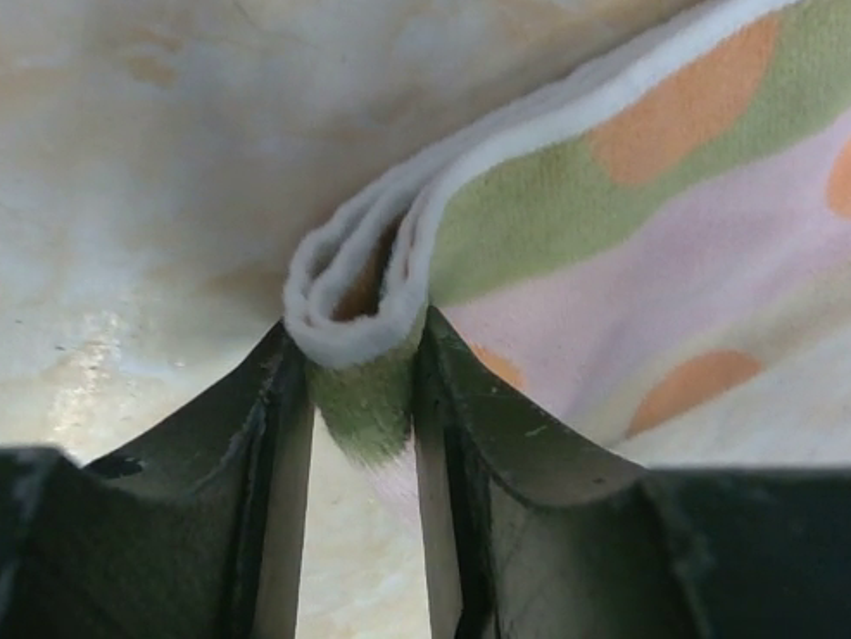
L/R offset from the fingertips to the cloth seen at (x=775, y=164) = Right 10.2 cm.
fingers to the cloth forward along the gripper's pointing direction = 4.7 cm.
